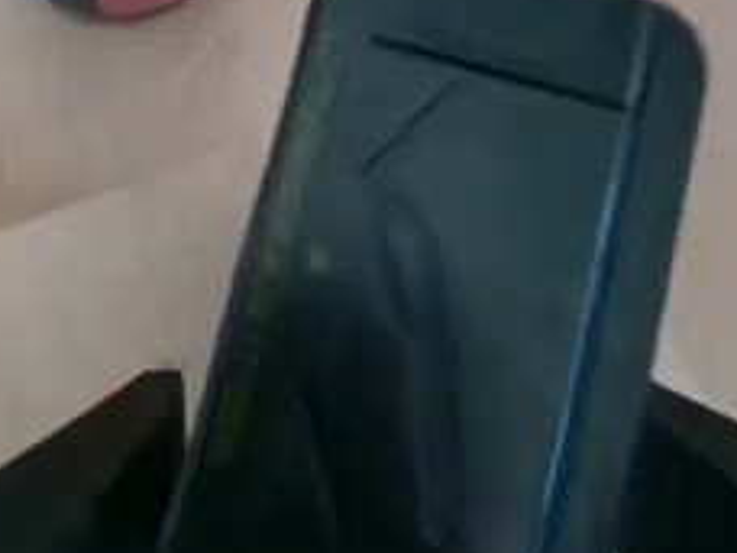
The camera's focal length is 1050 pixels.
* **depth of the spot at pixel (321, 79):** 0.081 metres
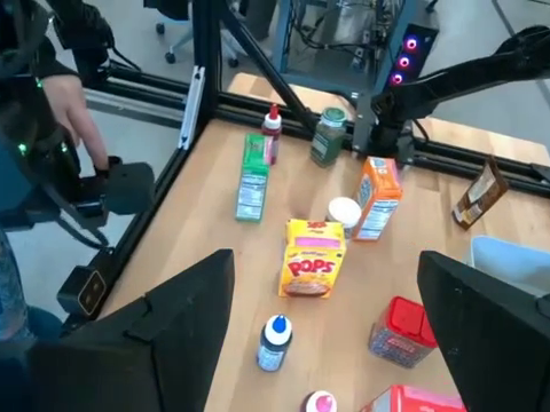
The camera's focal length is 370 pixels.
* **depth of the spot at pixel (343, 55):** 2.285 metres
